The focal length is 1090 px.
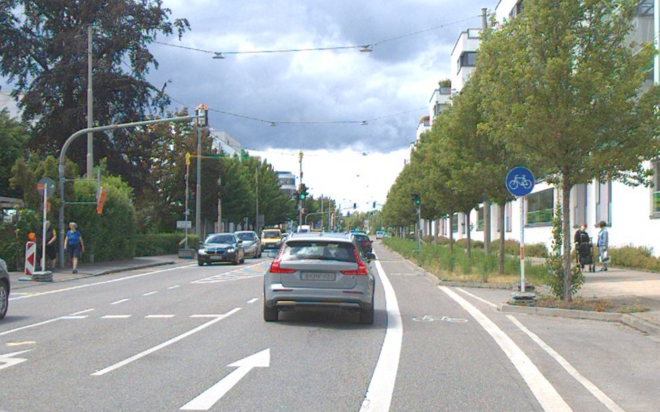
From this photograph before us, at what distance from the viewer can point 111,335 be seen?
1584 centimetres

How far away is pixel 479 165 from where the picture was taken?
104 ft

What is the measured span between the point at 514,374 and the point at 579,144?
36.0ft

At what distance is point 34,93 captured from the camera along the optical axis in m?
64.8

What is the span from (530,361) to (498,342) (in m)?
2.42

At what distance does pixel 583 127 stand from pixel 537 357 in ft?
28.2

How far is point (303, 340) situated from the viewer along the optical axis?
48.9 ft

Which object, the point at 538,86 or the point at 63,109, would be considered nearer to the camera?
the point at 538,86

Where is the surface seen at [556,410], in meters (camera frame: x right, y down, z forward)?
(1.92, 1.65, 9.21)

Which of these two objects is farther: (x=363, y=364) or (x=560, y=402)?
(x=363, y=364)

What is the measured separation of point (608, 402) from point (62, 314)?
1280cm

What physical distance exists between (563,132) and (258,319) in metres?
7.15

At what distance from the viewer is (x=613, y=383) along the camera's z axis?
1100 centimetres

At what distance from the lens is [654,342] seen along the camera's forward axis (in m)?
15.3

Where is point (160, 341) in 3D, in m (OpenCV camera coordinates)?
(-2.29, 1.75, 14.71)

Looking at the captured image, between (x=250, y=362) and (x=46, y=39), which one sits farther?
(x=46, y=39)

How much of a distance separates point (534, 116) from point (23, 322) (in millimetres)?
10123

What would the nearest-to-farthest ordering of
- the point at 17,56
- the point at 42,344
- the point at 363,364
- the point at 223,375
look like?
1. the point at 223,375
2. the point at 363,364
3. the point at 42,344
4. the point at 17,56

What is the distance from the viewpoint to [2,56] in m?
66.7

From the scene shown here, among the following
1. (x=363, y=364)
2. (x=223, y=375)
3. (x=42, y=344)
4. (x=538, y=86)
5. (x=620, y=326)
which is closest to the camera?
(x=223, y=375)

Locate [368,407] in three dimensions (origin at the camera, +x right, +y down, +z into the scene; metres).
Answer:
(0.33, 1.64, 9.31)

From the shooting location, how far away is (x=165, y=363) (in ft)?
40.1

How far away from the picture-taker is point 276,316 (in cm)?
1782
